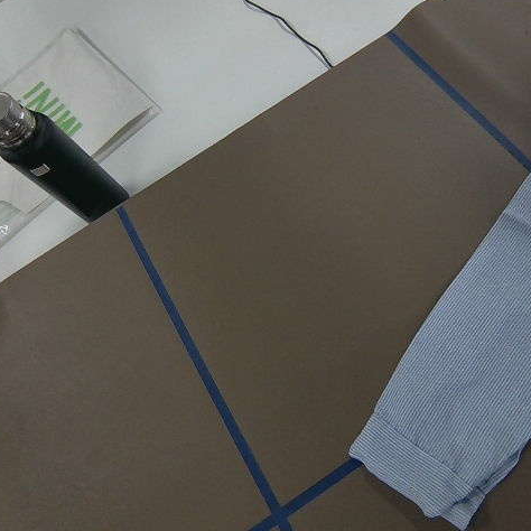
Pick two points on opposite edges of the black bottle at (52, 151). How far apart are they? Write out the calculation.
Real size ~ 6.6 cm
Opposite edges: (28, 177), (67, 135)
Size in pixels = sqrt((67 - 28)**2 + (177 - 135)**2) = 57 px
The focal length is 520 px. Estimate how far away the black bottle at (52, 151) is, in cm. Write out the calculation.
Depth = focal length * real size / size in pixels = 520 * 6.6 / 57 = 60.2 cm
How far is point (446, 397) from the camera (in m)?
0.476
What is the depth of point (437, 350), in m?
0.494
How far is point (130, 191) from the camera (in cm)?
76.8
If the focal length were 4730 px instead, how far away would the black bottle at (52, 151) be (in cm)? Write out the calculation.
Depth = focal length * real size / size in pixels = 4730 * 6.6 / 57 = 547.7 cm
